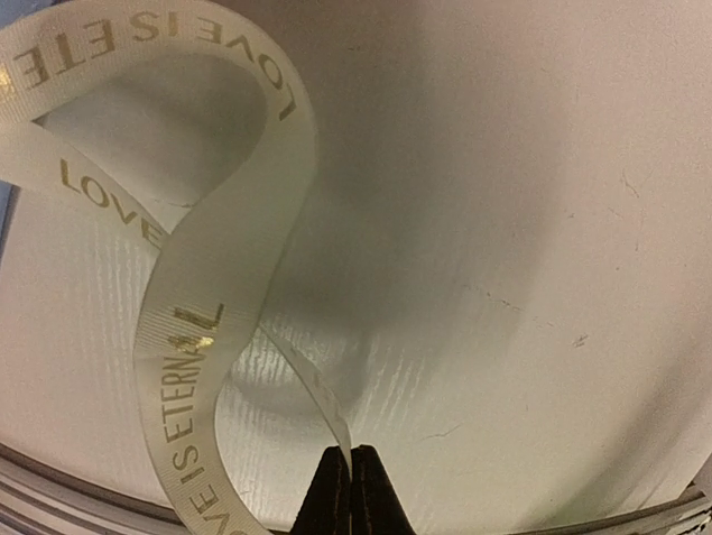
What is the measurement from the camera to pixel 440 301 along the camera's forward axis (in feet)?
0.415

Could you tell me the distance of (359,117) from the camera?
106mm

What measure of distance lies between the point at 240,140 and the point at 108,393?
0.112 m

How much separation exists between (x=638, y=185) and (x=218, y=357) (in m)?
0.164

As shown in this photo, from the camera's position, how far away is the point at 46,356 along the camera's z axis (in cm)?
12.0

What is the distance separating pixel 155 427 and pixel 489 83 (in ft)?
0.489

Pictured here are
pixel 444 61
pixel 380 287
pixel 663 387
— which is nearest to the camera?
pixel 444 61

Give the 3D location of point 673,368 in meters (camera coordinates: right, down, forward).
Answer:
(0.169, 0.054, 0.153)

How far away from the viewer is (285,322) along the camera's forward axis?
0.407ft

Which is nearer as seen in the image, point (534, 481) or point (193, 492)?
point (193, 492)

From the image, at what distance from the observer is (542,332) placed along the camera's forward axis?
0.443 ft

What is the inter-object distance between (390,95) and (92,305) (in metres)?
0.123

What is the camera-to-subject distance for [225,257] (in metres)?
0.108

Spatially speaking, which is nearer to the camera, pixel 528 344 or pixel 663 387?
pixel 528 344

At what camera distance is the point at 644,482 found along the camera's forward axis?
18.7 cm

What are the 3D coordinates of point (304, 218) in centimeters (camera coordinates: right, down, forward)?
(-1.5, -1.5, 11.4)

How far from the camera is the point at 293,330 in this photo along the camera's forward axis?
125mm

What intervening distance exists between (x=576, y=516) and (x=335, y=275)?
0.227 meters

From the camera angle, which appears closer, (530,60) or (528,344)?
(530,60)

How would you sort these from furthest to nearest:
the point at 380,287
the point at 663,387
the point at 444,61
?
the point at 663,387 → the point at 380,287 → the point at 444,61

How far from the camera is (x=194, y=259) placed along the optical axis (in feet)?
0.341

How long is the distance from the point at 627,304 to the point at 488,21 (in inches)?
4.86

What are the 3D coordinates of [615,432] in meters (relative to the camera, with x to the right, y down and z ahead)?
(0.139, 0.088, 0.162)
